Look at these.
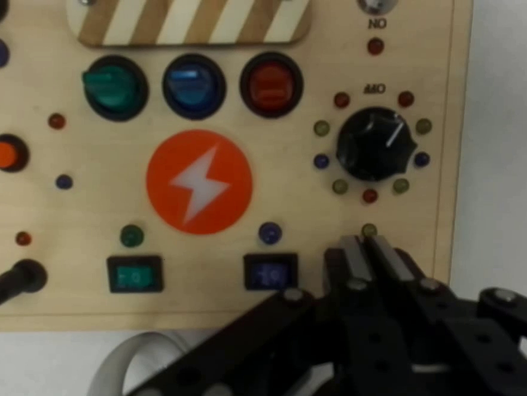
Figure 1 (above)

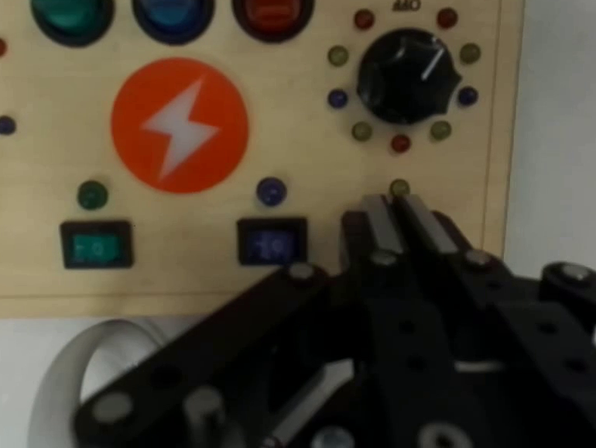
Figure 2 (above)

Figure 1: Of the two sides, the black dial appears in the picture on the right.
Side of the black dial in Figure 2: right.
